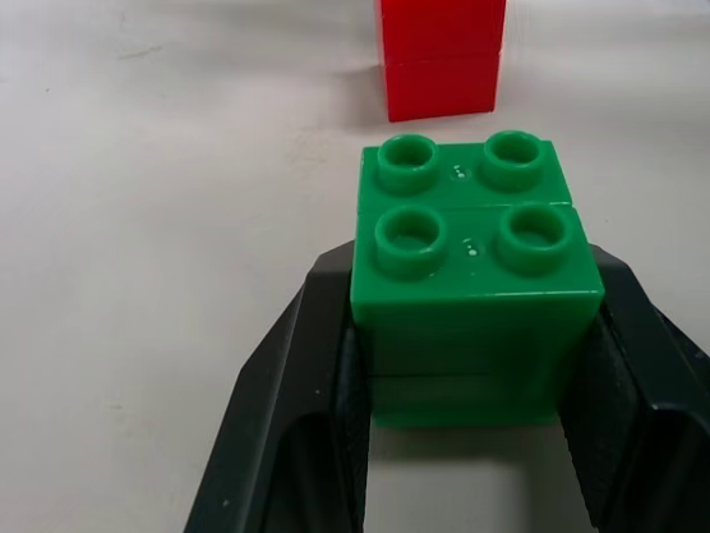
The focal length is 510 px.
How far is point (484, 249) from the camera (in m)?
0.069
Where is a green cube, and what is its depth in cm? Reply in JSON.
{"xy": [478, 293], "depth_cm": 6.4}
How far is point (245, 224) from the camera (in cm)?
11.9
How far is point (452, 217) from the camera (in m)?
0.074
